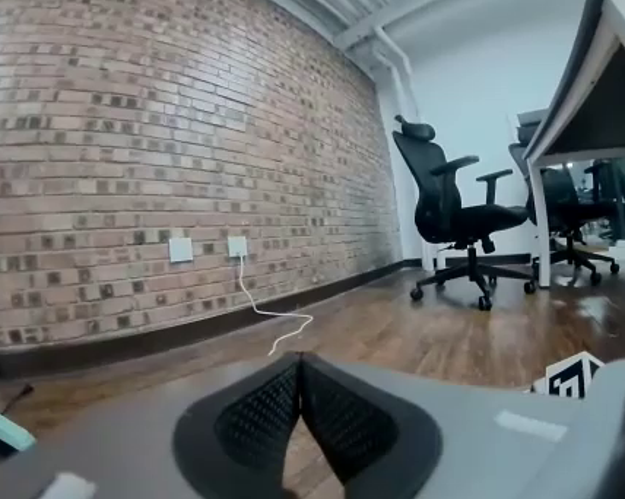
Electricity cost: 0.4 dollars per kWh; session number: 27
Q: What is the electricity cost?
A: The electricity cost is 0.4 dollars per kWh.
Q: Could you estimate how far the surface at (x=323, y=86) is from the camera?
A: Estimated at 61.0 in.
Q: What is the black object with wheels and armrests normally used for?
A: It is an office chair, normally used for sitting at a desk.
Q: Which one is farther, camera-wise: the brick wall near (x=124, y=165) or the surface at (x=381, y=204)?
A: The surface at (x=381, y=204) is the more distant one.
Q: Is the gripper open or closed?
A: The gripper is closed, with its fingertips touching.
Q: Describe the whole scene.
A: This is an indoor room with a wooden floor and a brick wall that has two white wall plates, one with a white cable running from it. Black office chairs stand on the right near a table, in front of a pale wall. The gripper's black fingers are at the bottom of the view, and a black-and-white patterned object is on the lower right.
